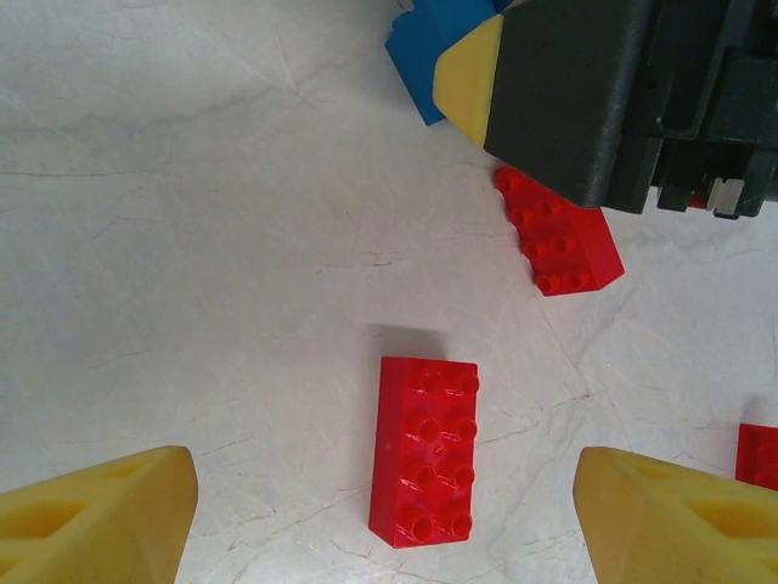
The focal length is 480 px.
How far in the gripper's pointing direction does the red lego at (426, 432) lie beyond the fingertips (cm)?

About 6.0 cm.

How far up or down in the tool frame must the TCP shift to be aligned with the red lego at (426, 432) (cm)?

The gripper's vertical error to the red lego at (426, 432), expressed in its own frame, is 4.4 cm down.

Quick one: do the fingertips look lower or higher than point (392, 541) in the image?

In the image, the fingertips appear higher than point (392, 541).

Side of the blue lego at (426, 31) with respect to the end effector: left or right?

I'm going with right.

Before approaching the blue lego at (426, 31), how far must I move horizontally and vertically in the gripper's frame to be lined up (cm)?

You'd move 1.6 cm to the right and 8.3 cm up.

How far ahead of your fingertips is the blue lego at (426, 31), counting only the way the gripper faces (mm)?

Approx. 139 mm.

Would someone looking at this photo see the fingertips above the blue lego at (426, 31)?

No.

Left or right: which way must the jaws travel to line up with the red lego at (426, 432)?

Looks like right.

